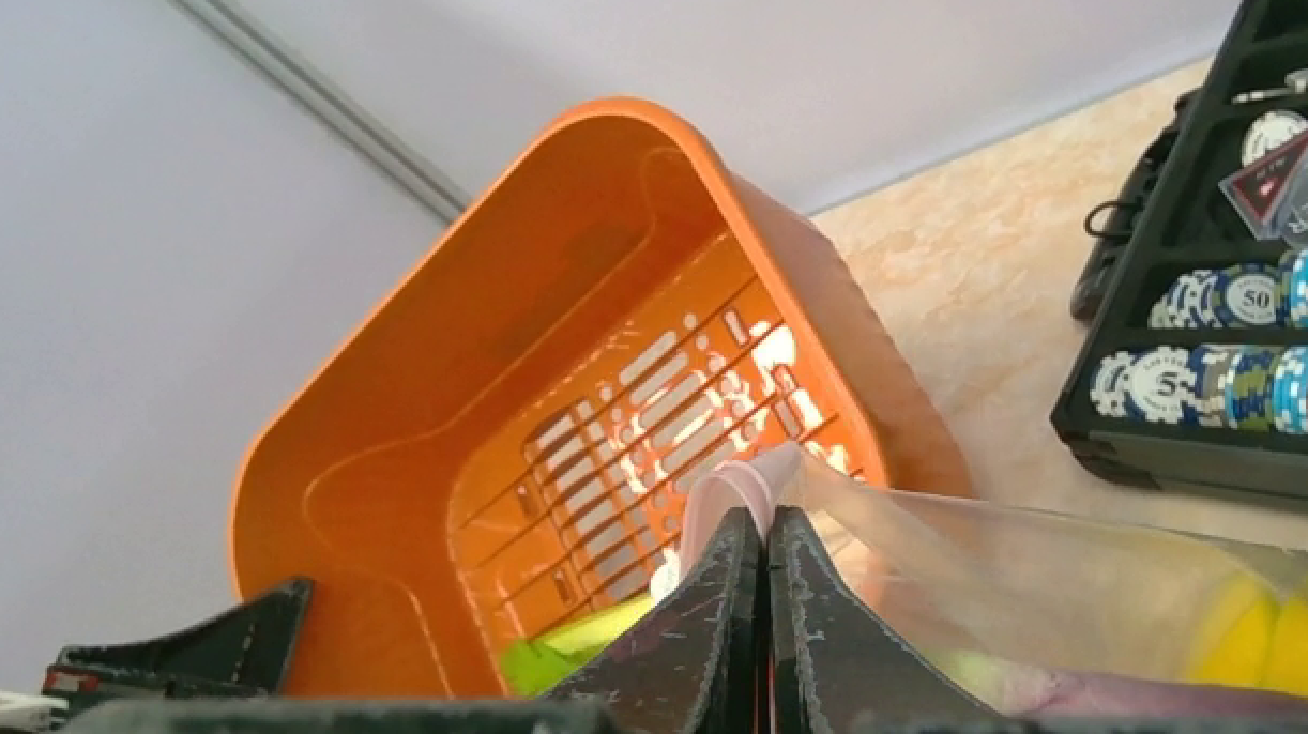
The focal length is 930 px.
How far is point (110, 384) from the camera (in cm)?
76.0
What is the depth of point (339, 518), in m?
0.548
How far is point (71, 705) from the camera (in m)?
0.421
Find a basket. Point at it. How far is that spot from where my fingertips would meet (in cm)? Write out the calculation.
Where the fingertips would meet: at (767, 526), depth: about 14.9 cm
Basket: at (624, 337), depth: about 53.3 cm
Ahead = object depth - fingertip depth = 53.3 - 14.9 = 38.4 cm
Right of the fingertips: about -9.3 cm
Down from the fingertips: about -5.6 cm
Distance = sqrt(ahead^2 + right^2 + down^2) = sqrt(38.4^2 + (-9.3)^2 + (-5.6)^2) = 39.9 cm
